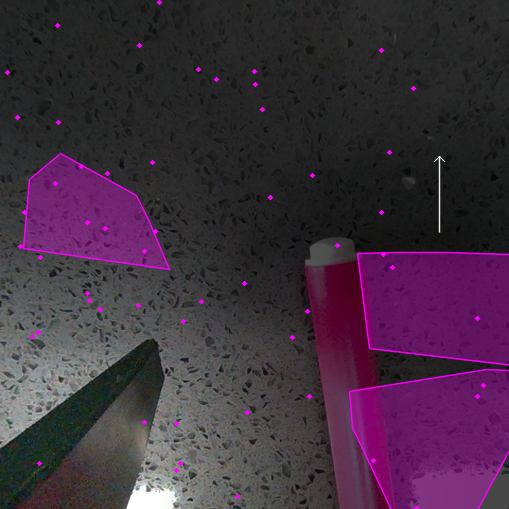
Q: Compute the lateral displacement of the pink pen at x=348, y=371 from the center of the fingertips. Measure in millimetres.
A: right by 6
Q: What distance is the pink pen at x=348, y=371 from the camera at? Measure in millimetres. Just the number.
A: 107
